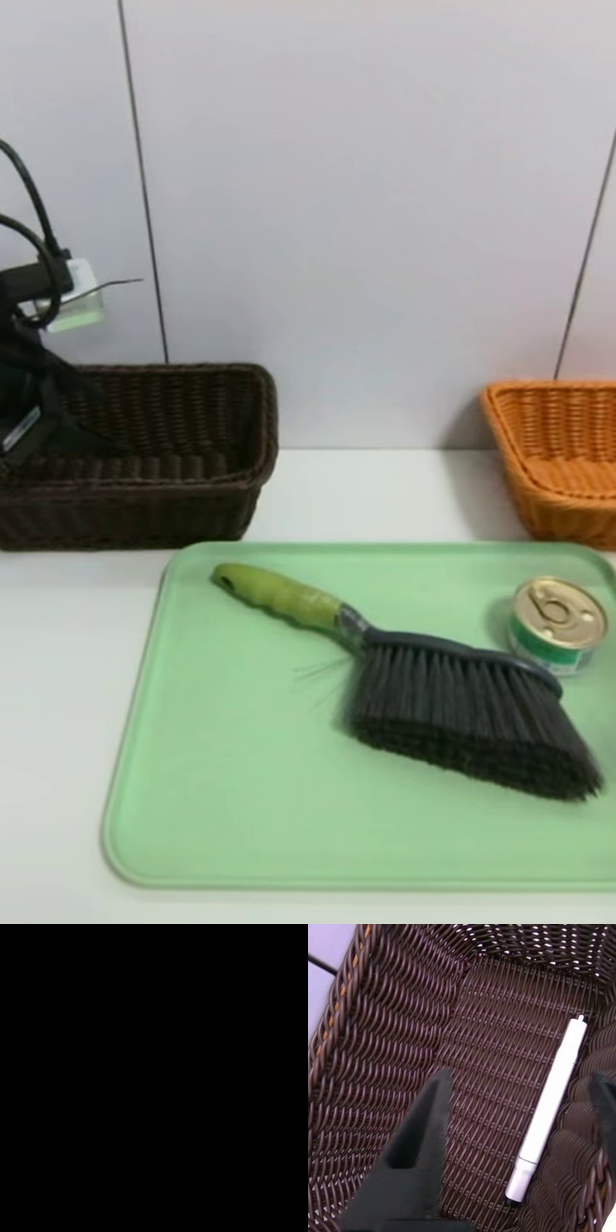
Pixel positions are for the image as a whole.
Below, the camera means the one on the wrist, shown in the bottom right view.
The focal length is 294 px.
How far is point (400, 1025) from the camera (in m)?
0.230
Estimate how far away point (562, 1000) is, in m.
0.246
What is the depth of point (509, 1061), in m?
0.255
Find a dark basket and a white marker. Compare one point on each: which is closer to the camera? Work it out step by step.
Dark basket: pixel (356, 1074), depth: about 21.3 cm
White marker: pixel (548, 1105), depth: about 23.6 cm
Comparison: 21.3 < 23.6
Closer to the camera: dark basket
